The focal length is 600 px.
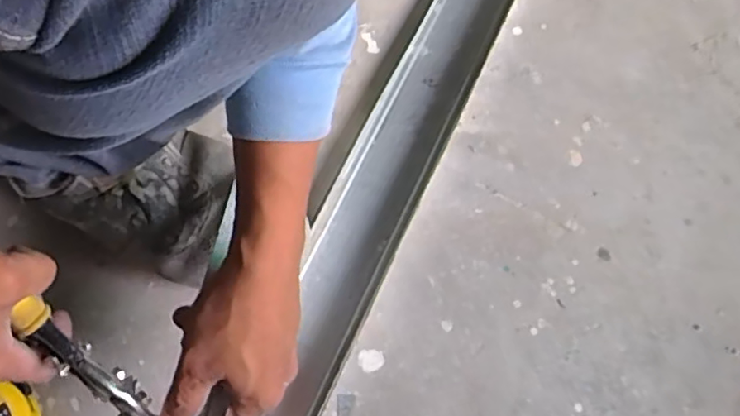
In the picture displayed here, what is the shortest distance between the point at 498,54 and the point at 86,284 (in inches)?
18.70

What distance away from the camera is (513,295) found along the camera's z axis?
1.833ft

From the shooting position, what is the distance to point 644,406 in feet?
1.760

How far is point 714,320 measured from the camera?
0.575 meters

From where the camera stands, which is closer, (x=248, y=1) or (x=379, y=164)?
(x=248, y=1)

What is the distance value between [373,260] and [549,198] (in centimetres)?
18.3

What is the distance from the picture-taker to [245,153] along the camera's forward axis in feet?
1.150

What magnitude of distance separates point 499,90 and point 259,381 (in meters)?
0.416

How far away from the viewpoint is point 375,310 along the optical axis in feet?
1.742

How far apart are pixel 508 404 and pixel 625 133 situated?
307mm

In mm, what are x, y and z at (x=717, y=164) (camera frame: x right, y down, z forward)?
(340, -42, 645)

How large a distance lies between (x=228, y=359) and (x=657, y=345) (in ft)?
1.305

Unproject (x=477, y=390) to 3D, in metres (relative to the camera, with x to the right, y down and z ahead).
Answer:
(0.088, 0.155, 0.520)

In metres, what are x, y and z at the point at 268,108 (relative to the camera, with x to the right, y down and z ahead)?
(-0.058, -0.055, 0.333)

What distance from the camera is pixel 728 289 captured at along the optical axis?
59.3cm

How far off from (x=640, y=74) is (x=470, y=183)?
0.229 m

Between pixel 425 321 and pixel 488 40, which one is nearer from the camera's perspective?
pixel 425 321

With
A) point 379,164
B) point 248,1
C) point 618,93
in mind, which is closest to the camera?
point 248,1

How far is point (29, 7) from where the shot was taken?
0.455ft

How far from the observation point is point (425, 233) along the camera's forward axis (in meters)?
0.569

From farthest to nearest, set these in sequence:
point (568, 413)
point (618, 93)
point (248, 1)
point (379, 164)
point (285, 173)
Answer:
point (618, 93) > point (379, 164) > point (568, 413) > point (285, 173) > point (248, 1)

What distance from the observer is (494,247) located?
574 mm

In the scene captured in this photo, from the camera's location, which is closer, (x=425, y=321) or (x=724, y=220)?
(x=425, y=321)
